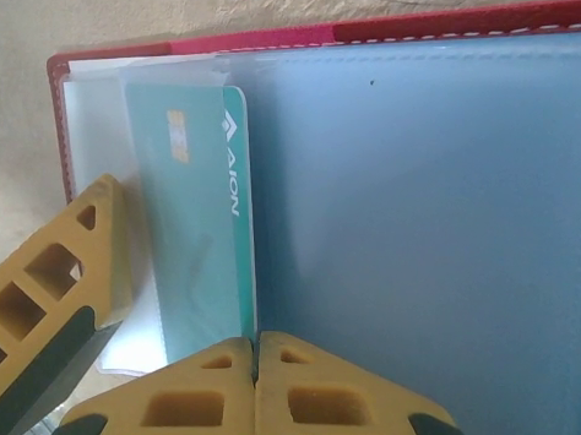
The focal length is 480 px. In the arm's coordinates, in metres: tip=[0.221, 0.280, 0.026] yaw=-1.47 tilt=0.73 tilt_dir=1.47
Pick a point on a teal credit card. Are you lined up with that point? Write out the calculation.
Teal credit card: pixel (189, 129)
Where the gripper would land if lowered straight down: (284, 339)
Error right in the picture ≈ -0.021 m
Error up in the picture ≈ 0.042 m
Picture right, in the arm's axes = (cos(yaw), sin(yaw)) = (cos(-1.47), sin(-1.47)) = (0.101, -0.995)
Picture up, in the arm's axes = (-sin(yaw), cos(yaw)) = (0.995, 0.101)
Move = error right · picture right + error up · picture up = -0.021 · (0.101, -0.995) + 0.042 · (0.995, 0.101) = (0.040, 0.025) m
New position = tip + move = (0.221, 0.280) + (0.040, 0.025) = (0.261, 0.305) m
Length of the move = √(0.040² + 0.025²) = 0.047 m
Lined up (within 0.02 m)? 0.047 ≥ 0.02, so no
